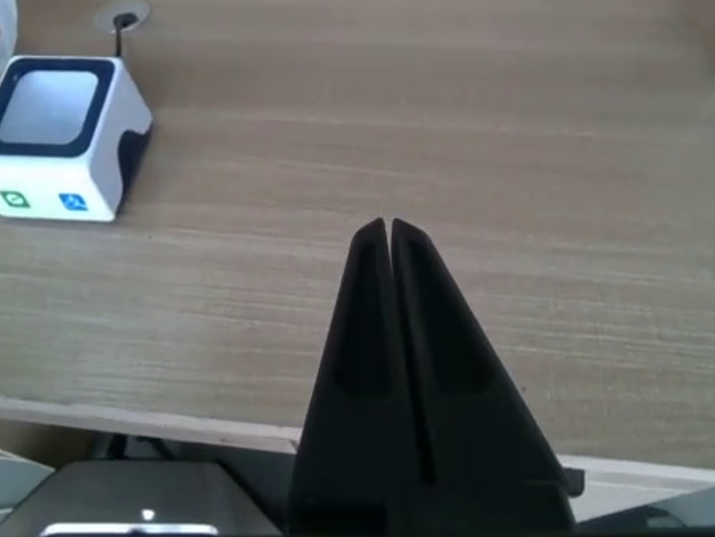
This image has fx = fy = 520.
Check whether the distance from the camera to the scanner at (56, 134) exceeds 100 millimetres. Yes
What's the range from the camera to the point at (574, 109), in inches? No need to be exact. About 18 inches from the camera.
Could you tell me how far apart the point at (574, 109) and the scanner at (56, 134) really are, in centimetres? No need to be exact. Roughly 42 centimetres.
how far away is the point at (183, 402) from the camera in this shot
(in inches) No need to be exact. 13 inches from the camera.
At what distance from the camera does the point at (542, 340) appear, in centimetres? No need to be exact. That's 35 centimetres.
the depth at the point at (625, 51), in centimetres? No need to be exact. Depth: 51 centimetres.
